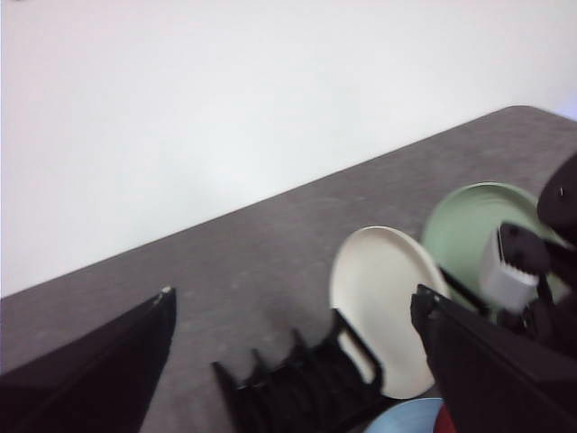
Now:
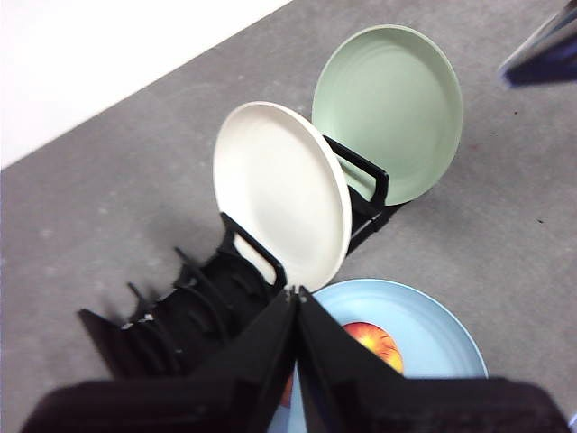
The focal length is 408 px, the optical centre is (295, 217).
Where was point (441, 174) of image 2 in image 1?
hidden
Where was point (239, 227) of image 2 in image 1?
[349, 324]
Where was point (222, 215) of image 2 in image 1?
[333, 310]
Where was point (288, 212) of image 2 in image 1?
[394, 321]
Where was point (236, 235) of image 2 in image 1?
[343, 331]
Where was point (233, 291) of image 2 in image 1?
[333, 380]
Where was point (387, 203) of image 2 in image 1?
hidden
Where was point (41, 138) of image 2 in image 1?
[198, 219]
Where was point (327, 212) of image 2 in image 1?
hidden
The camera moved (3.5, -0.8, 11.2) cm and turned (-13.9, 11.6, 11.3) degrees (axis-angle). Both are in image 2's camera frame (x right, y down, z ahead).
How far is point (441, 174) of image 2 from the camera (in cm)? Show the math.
Match in image 1: hidden, so can't triangulate
Depth by eye ~ 42.7 cm
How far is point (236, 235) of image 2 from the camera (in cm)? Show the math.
Match in image 1: (343, 331)
Lens distortion: small
With the camera's turn undone = (343, 331) rotated by (13.9, -11.6, -11.3) degrees = (271, 226)
Disparity in x = 271 - 236 = 35 px
Pixels from centre = 271 - 295 = -24 px
Depth = (focal length * move right - pixels from centre * move ahead) / disparity = (408 * 3.5 - (-24) * 11.2) / 35 = (1428 - (-268.8)) / 35 = 1696.8 / 35 = 48.5 cm
